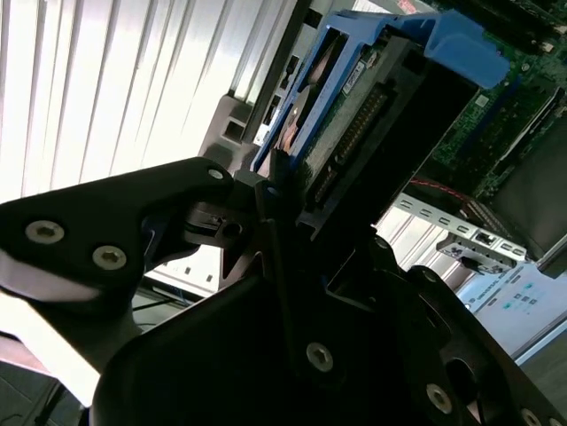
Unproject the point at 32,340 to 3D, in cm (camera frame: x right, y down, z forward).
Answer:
(-5.1, 2.6, 7.0)

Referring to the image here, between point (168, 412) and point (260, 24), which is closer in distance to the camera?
point (168, 412)

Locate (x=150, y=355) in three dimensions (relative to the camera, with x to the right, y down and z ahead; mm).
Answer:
(-23, 25, 59)

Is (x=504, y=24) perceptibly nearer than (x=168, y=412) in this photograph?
No

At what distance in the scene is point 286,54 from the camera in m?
0.271

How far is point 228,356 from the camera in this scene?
0.215 feet

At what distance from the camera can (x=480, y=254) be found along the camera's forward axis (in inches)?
15.87

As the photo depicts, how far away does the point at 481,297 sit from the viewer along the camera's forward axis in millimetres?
562

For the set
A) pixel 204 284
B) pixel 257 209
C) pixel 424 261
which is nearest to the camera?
pixel 257 209

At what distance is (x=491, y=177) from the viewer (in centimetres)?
48.2

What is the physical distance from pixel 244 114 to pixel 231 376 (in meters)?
0.415

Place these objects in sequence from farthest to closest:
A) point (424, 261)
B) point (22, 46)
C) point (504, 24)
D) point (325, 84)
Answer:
point (424, 261) > point (22, 46) > point (504, 24) > point (325, 84)

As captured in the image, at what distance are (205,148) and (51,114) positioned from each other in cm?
21.4

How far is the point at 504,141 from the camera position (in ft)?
1.286

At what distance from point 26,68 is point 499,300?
76.9 centimetres

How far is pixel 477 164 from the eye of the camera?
42.1 centimetres

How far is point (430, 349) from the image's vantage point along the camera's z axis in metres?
0.081

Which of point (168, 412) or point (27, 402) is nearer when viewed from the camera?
point (168, 412)

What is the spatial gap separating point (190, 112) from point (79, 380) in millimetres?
440

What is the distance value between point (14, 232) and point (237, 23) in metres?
0.411

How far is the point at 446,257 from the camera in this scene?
1.879 ft

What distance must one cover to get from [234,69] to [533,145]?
1.313 ft

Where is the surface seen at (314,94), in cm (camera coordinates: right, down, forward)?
(1.5, -5.5, 16.7)
